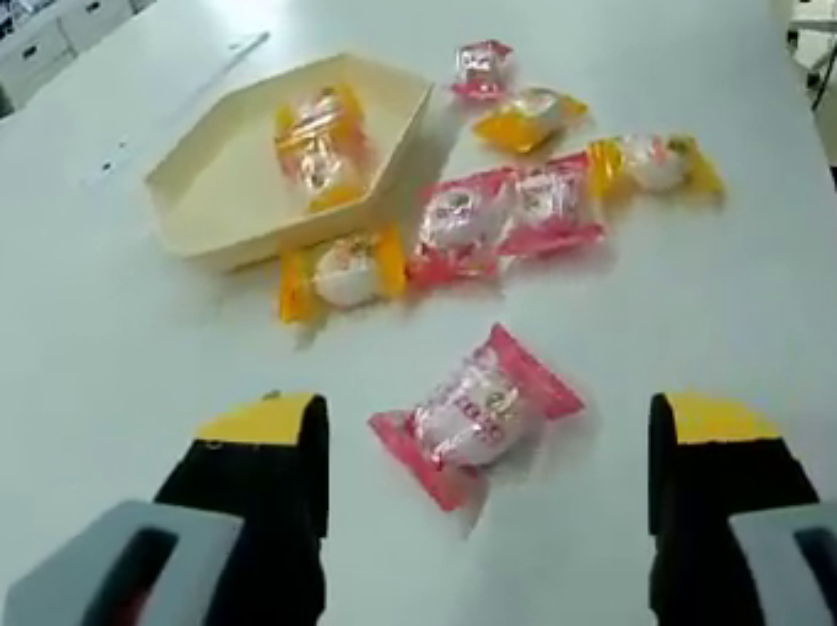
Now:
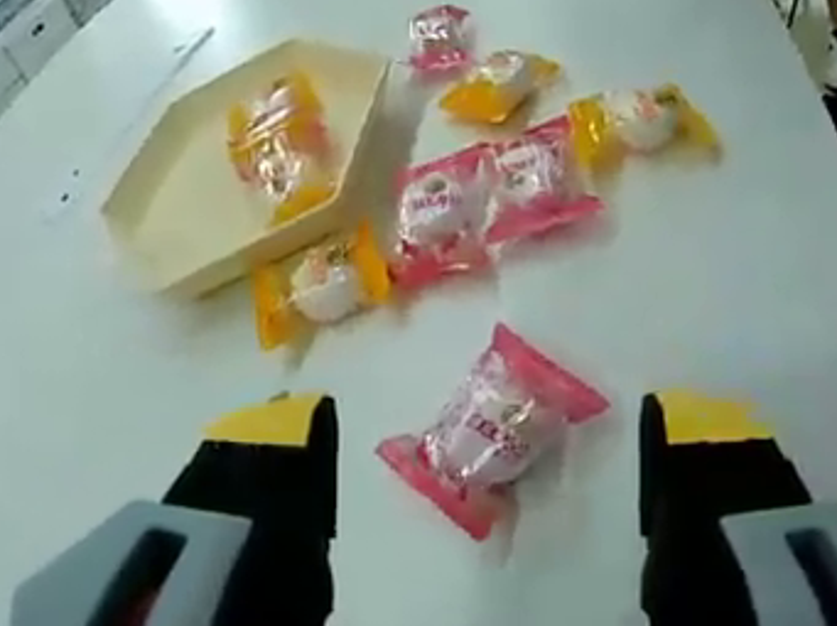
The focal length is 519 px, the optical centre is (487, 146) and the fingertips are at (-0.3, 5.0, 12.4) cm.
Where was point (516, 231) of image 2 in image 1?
[526, 249]
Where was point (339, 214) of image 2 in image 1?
[369, 212]
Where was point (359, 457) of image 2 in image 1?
[353, 431]
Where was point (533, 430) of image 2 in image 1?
[513, 418]
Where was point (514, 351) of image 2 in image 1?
[507, 349]
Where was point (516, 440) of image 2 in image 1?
[495, 424]
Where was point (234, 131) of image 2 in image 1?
[280, 128]
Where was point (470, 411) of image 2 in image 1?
[458, 393]
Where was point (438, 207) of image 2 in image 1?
[459, 218]
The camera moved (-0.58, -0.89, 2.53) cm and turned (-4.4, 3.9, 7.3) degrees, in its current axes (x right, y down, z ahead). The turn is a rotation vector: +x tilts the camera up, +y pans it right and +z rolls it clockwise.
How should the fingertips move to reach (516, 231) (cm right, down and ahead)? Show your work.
In image 1: (526, 249)
Lens distortion: small
Corrected for the turn = (526, 249) rotated by (4.4, -3.9, -7.3) degrees = (500, 204)
Disparity in y = 204 - 231 = -27 px
Pixels from centre = 204 - 146 = 58 px
Depth = (focal length × move down - pixels from centre × move ahead) / disparity = (519 × (-0.89) - 58 × 2.53) / (-27) = (-461.91 - 146.74) / (-27) = -608.65 / (-27) = 22.5 cm
Right of the camera = (x - centre x) × depth / focal length = (516 - 487) × 22.5 / 519 = 1.3 cm
Down from the camera = (y - centre y) × depth / focal length = (231 - 146) × 22.5 / 519 = 3.7 cm
From the fingertips = (right, down, depth) - fingertips = (1.3, 3.7, 22.5) - (-0.3, 5.0, 12.4) = (1.6, -1.3, 10.1) cm
Is that point where the fingertips would close? no
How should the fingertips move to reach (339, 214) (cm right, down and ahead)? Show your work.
In image 1: (369, 212)
Lens distortion: small
Corrected for the turn = (369, 212) rotated by (4.4, -3.9, -7.3) degrees = (339, 190)
Disparity in y = 190 - 214 = -24 px
Pixels from centre = 190 - 146 = 44 px
Depth = (focal length × move down - pixels from centre × move ahead) / disparity = (519 × (-0.89) - 44 × 2.53) / (-24) = (-461.91 - 111.32) / (-24) = -573.23 / (-24) = 23.9 cm
Right of the camera ≈ -7.0 cm
Down from the camera ≈ 3.2 cm
From the fingertips = (right, down, depth) - fingertips = (-7.0, 3.2, 23.9) - (-0.3, 5.0, 12.4) = (-6.7, -1.8, 11.5) cm
Is that point where the fingertips would close? no
